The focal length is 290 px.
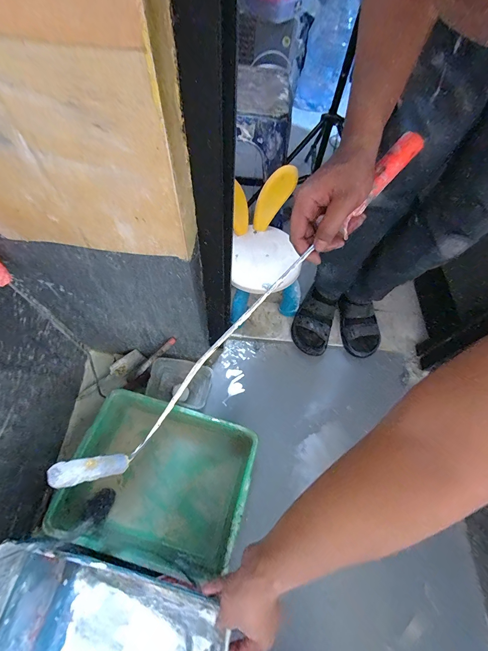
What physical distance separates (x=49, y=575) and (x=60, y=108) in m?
0.662

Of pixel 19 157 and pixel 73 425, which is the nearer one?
pixel 19 157

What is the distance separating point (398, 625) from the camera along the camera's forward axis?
62.2 cm

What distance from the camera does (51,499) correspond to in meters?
0.677

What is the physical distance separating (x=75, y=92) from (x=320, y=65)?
1.698m

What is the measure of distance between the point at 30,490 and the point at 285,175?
0.927 m

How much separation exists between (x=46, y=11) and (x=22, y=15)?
0.019 m

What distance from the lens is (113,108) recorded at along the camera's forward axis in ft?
0.848

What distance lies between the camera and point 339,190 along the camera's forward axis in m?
0.325

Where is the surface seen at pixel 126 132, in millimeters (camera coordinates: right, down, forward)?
(-113, -186, 275)

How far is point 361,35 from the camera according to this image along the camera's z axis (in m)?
0.329

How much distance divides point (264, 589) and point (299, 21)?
2.024 m

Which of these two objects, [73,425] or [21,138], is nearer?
[21,138]

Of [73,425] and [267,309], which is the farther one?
[267,309]

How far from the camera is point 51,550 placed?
16.51 inches

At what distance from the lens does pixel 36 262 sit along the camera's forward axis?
0.485 metres

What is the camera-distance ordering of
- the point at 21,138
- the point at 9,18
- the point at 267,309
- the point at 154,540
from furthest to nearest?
the point at 267,309 → the point at 154,540 → the point at 21,138 → the point at 9,18

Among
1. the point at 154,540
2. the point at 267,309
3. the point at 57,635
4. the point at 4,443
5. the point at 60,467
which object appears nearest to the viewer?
the point at 60,467

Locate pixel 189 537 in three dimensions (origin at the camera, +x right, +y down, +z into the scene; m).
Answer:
(-0.127, 0.492, 0.662)

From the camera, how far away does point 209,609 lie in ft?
1.344

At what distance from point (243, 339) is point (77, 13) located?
0.762 metres

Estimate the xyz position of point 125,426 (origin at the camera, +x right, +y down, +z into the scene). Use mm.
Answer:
(-318, 273, 770)

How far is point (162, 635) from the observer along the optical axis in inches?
15.97
